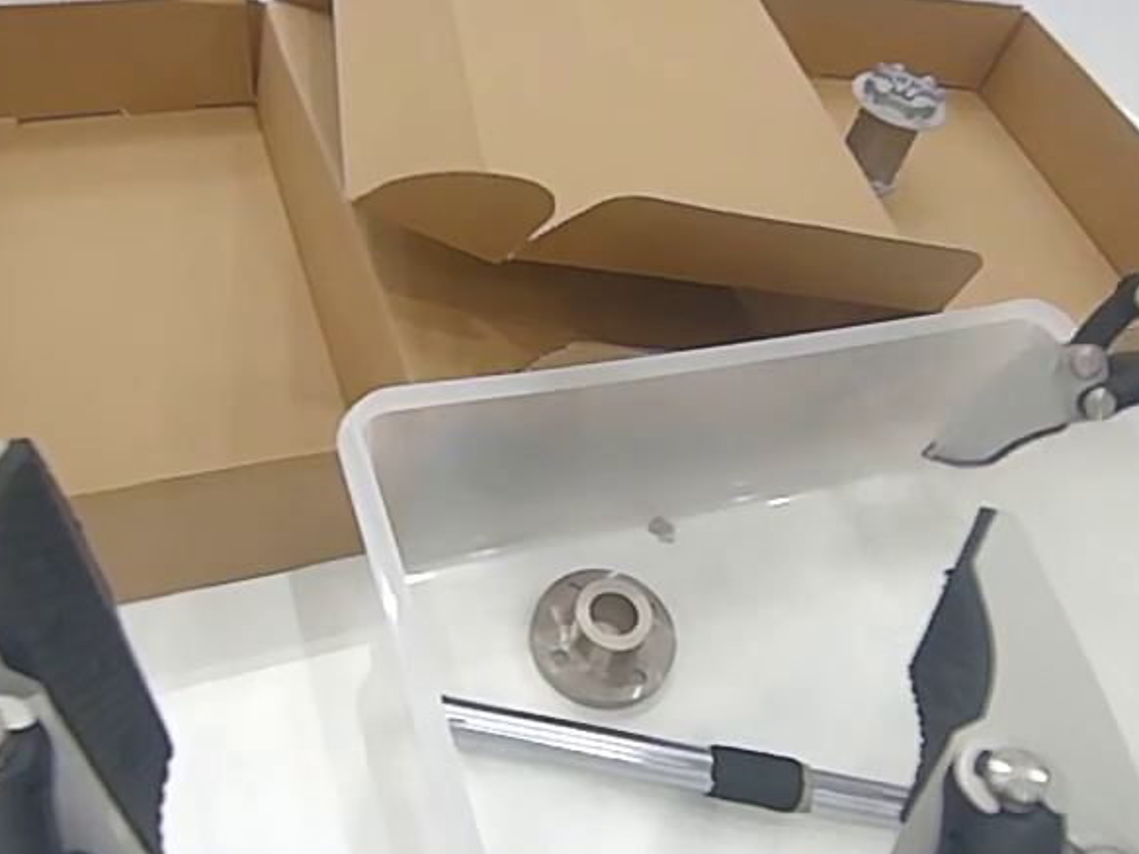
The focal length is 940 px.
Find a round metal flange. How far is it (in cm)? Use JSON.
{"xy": [602, 638], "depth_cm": 35.1}
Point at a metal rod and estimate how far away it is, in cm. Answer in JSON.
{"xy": [610, 751], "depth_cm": 33.6}
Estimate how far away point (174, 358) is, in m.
0.434
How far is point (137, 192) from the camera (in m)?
0.495
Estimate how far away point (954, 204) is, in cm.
57.5
